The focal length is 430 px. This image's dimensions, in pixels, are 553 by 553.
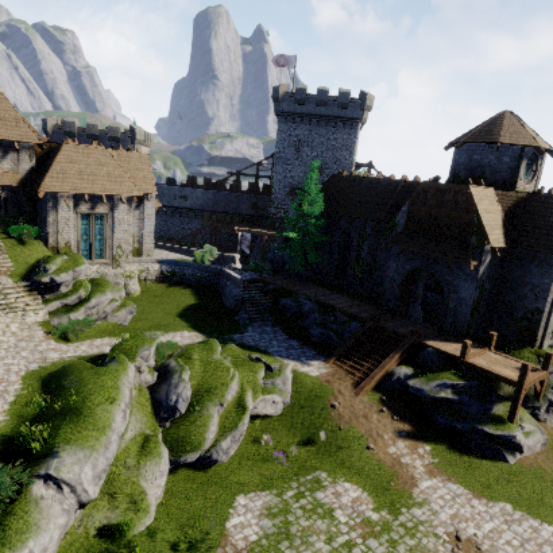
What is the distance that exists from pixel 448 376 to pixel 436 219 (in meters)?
9.80

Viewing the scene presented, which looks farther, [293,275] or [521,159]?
[293,275]

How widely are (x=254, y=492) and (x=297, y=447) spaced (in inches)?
144

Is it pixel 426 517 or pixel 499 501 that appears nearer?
pixel 426 517

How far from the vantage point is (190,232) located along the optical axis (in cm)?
5623

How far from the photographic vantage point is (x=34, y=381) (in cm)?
1849

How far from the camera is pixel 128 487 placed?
51.0 feet

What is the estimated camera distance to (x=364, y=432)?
841 inches

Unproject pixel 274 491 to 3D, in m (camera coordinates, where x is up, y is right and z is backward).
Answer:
(-8.89, -0.10, -17.69)

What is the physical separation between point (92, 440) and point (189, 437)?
4.72m

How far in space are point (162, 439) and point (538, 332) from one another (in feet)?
71.8

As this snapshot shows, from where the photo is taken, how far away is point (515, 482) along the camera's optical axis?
65.8 feet

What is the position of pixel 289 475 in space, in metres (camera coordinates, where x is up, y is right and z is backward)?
(-8.69, 0.54, -18.71)

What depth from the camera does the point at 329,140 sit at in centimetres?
5271

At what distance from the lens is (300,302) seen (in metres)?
30.8

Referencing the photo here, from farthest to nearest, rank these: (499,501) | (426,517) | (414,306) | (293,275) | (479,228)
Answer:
(293,275) → (414,306) → (479,228) → (499,501) → (426,517)

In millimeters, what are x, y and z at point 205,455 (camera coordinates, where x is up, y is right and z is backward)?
(-7666, -3049, -18315)

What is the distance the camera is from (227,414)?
19698 mm

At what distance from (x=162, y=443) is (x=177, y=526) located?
337 cm

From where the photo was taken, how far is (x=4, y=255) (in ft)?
87.7

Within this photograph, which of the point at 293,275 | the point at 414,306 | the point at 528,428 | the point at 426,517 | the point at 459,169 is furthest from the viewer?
the point at 293,275

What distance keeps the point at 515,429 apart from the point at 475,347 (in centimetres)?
518
